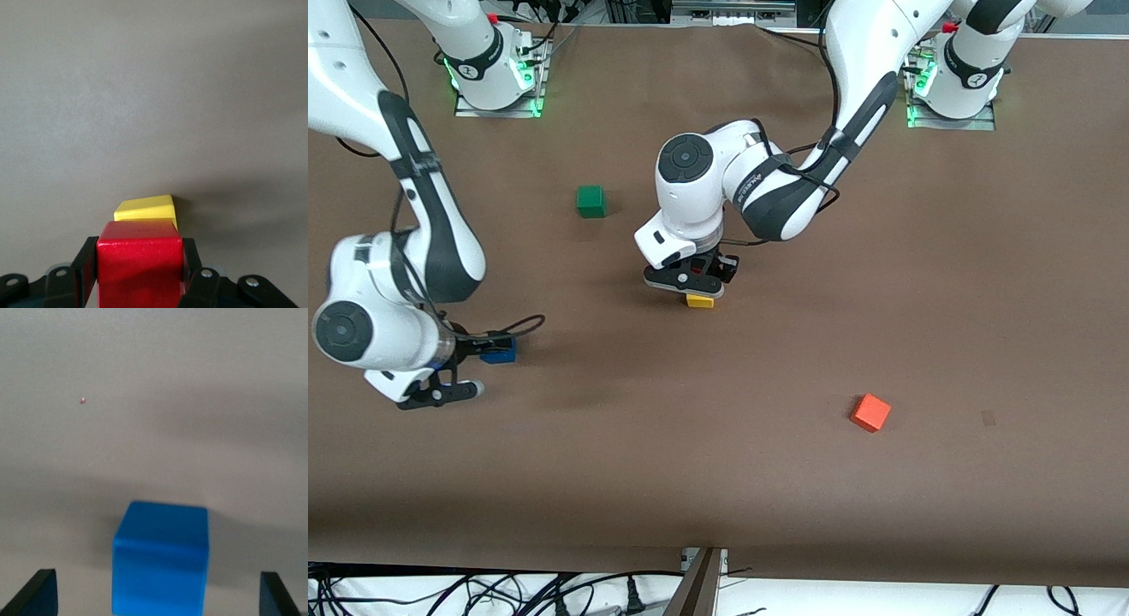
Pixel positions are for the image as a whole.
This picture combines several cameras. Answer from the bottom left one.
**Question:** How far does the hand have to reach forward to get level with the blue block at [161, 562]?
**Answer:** 1.3 cm

